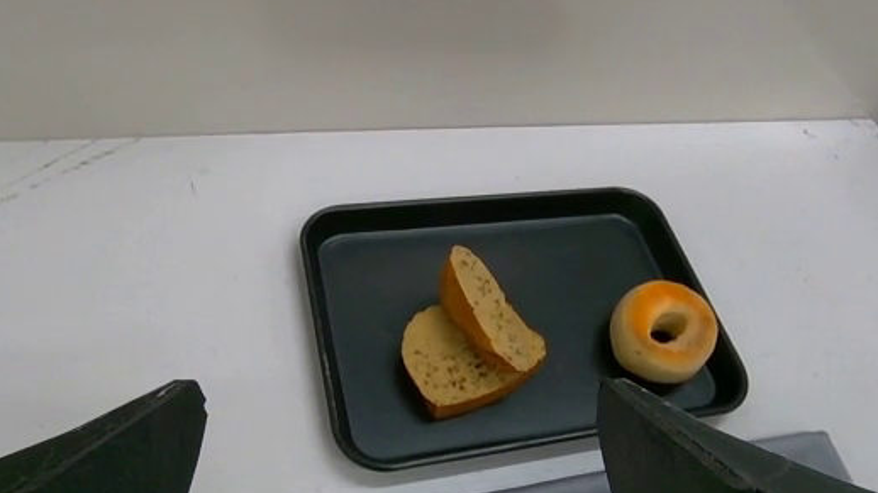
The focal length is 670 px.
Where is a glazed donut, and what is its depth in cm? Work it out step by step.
Location: (663, 327)
Edges: (619, 302), (706, 361)
Span in pixels = √((706 − 619)² + (361 − 302)²) = 105 px
Real span ≈ 8.2 cm
Depth = focal length × real span ÷ span in pixels = 670 × 8.2 ÷ 105 = 52.3 cm
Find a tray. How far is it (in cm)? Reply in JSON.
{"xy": [565, 253], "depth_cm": 61.4}
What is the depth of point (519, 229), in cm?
62.1
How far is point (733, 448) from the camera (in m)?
0.099
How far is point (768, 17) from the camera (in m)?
0.634
